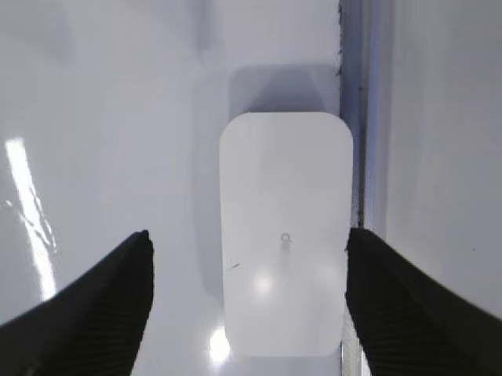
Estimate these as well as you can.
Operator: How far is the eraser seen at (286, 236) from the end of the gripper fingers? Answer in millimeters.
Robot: 67 mm
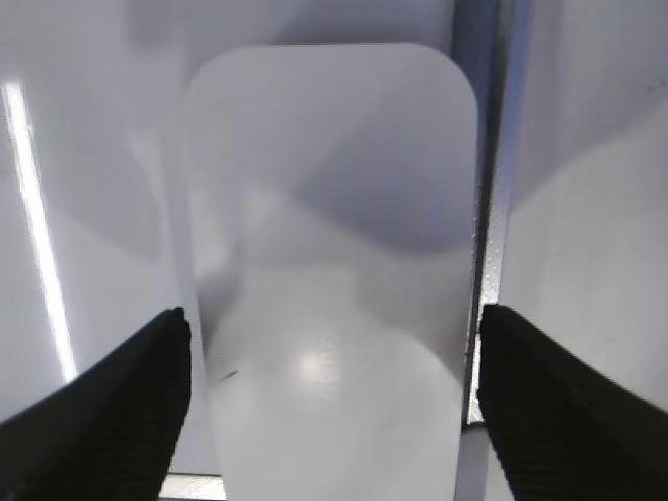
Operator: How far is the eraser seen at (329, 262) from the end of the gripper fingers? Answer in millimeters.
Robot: 18 mm
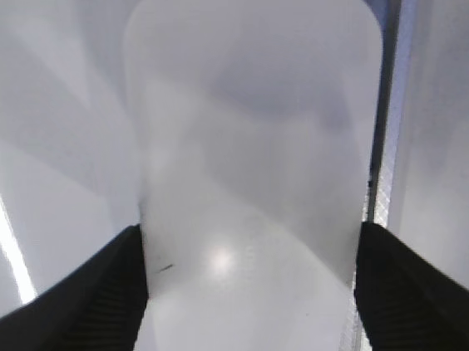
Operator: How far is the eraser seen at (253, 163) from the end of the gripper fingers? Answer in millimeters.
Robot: 32 mm
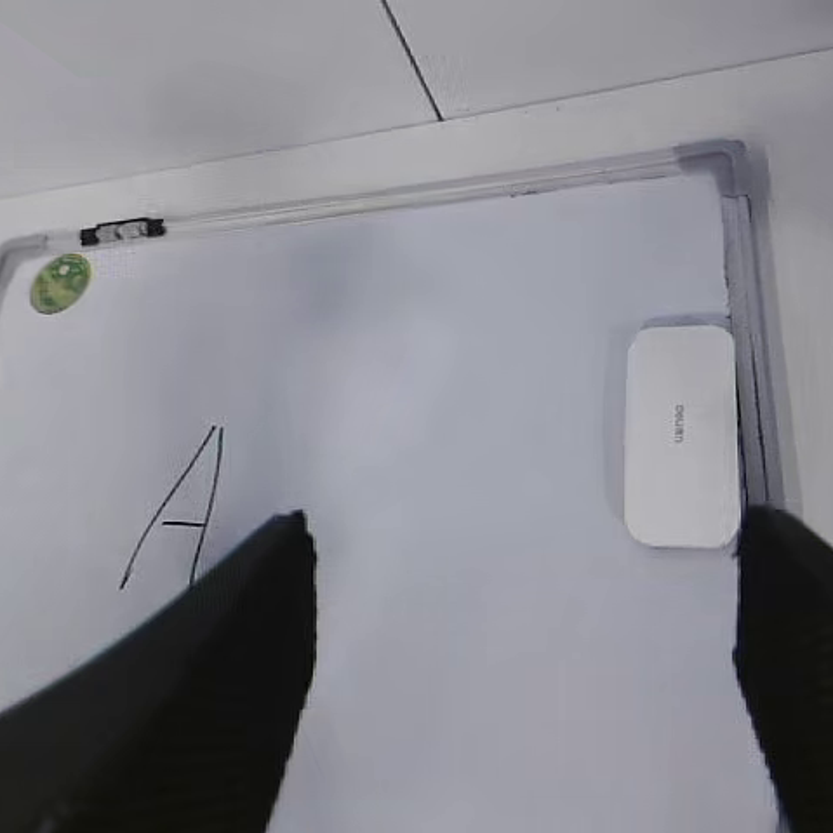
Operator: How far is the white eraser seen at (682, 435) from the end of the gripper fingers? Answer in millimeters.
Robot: 362 mm
